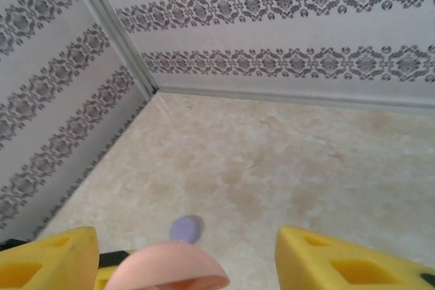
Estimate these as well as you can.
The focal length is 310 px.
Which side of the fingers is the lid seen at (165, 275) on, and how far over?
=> Left by 0.7 centimeters.
